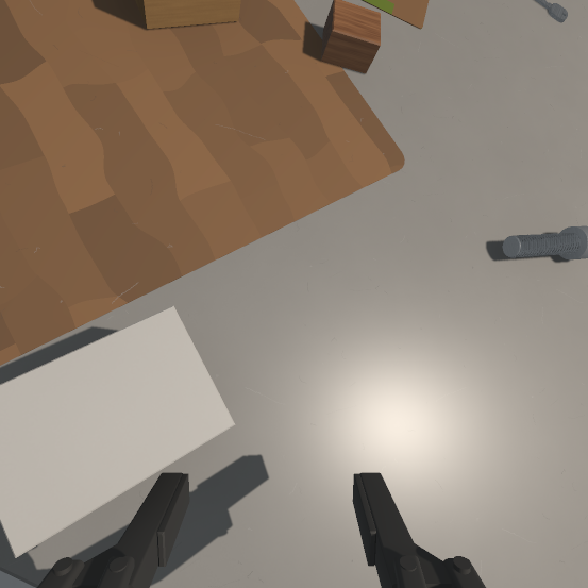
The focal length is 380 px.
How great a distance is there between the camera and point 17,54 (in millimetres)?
232

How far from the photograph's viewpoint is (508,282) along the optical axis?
0.907ft

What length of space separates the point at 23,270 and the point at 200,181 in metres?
0.108

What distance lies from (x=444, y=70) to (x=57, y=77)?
0.294m

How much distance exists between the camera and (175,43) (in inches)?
10.39

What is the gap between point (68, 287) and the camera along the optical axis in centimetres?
20.2

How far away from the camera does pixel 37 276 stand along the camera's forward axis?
199mm

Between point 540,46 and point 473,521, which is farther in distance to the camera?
point 540,46

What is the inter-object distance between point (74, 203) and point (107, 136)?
0.049 meters

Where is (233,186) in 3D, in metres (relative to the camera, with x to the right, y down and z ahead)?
(-0.039, -0.068, 0.243)

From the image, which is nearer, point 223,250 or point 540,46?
point 223,250

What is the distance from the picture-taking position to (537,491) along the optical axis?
0.235m

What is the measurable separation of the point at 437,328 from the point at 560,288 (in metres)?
0.116

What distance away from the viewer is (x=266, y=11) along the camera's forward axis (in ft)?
0.963

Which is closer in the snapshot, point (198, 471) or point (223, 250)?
point (198, 471)

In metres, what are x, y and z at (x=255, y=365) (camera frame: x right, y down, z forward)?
(-0.022, 0.040, 0.214)

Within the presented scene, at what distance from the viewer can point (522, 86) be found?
346 millimetres
